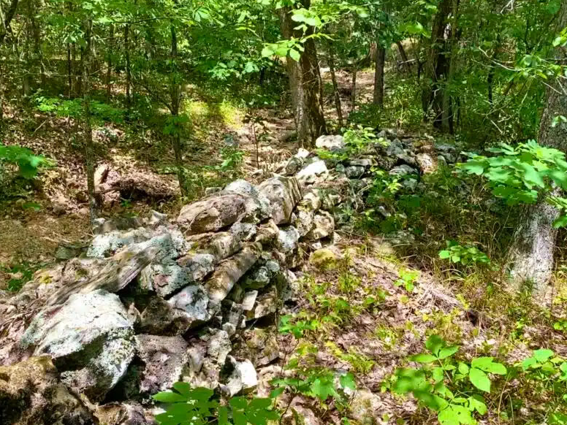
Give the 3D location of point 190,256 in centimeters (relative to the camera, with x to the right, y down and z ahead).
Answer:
(-76, 36, 324)

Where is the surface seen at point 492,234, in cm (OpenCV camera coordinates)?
(280, 30, 559)

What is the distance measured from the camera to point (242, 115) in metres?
14.1

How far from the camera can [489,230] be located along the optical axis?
5.82 metres

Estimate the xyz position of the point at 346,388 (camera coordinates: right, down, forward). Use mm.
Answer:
(486, 1370, 3168)

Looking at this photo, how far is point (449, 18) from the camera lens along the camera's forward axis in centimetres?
794

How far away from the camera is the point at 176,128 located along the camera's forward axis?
7272 millimetres

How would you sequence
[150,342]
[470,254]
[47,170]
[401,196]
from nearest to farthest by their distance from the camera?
[150,342] → [470,254] → [401,196] → [47,170]

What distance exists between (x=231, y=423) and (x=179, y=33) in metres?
7.13

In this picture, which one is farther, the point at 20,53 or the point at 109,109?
the point at 20,53

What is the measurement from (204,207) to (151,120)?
7167 millimetres

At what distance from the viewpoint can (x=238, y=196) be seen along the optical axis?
423 cm

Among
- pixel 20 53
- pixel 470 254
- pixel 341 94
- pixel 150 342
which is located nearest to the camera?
pixel 150 342

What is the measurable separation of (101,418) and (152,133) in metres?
10.6

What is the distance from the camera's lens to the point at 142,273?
9.04 feet

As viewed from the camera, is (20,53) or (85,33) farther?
(20,53)

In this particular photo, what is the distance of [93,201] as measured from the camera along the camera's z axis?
7.22 meters

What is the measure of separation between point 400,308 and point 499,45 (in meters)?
7.30

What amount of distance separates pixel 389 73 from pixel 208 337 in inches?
660

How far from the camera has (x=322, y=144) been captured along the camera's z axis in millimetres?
7355

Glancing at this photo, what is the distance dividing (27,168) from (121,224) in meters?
1.91

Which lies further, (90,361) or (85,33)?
(85,33)

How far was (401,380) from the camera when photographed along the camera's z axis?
2.38 meters
